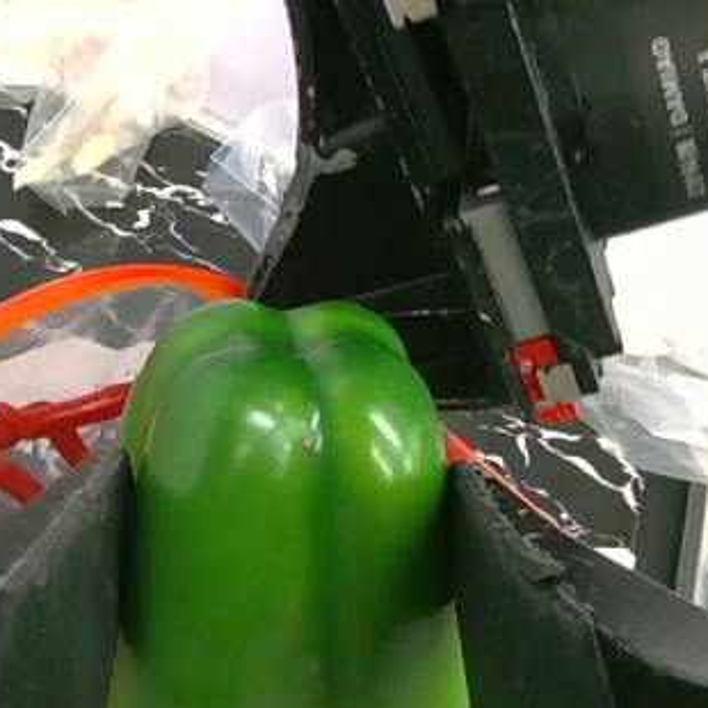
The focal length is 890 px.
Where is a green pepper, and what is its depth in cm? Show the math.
Position in the image: (288, 686)
Edge pixels: (126, 566), (448, 573)
Size in the image = sqrt((448 - 126)^2 + (573 - 566)^2) = 322 px
Real size ≈ 4.7 cm
Distance = focal length * real size / size in the image = 890 * 4.7 / 322 = 13.0 cm
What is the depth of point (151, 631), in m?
0.131
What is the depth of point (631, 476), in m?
0.565
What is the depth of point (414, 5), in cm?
13.1
